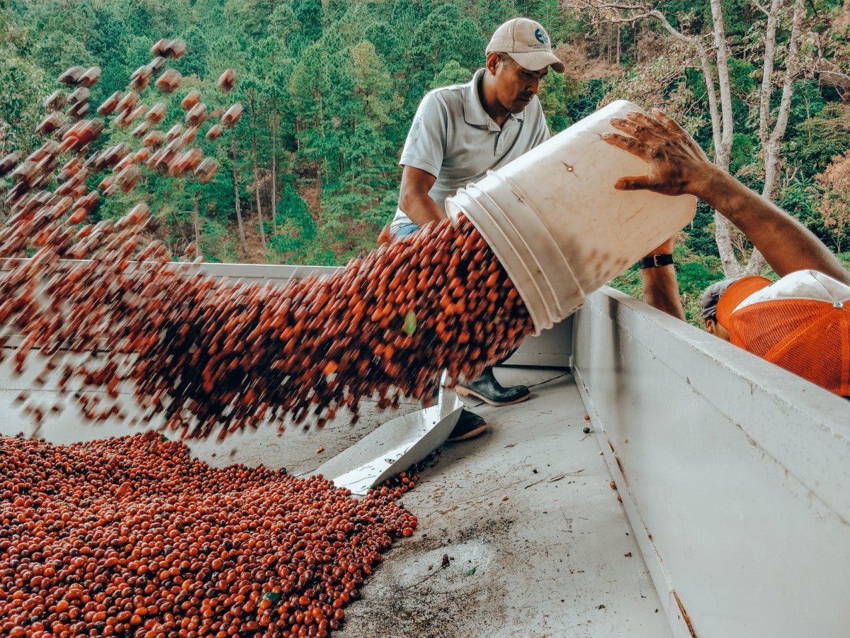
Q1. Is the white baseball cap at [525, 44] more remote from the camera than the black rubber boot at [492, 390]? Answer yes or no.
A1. no

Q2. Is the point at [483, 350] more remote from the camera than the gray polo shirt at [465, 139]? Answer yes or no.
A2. no

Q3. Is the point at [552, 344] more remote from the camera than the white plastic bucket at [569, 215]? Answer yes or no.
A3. yes

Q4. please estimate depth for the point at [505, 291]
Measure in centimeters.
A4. 138.1

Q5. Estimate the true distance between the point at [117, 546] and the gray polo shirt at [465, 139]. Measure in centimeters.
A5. 137.1

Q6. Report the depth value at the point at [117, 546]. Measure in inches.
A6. 59.3

